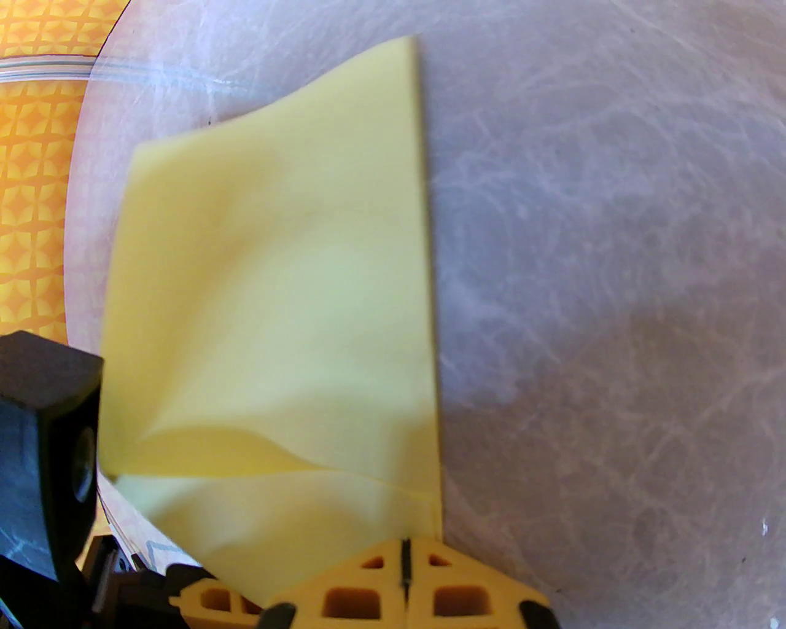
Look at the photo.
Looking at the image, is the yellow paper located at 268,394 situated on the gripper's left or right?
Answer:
left
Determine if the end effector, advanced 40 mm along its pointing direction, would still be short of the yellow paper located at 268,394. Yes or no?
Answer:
No
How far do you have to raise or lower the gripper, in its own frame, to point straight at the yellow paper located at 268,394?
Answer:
Up 25 mm
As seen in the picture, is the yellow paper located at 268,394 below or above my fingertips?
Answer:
Above
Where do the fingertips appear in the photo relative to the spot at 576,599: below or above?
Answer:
Above
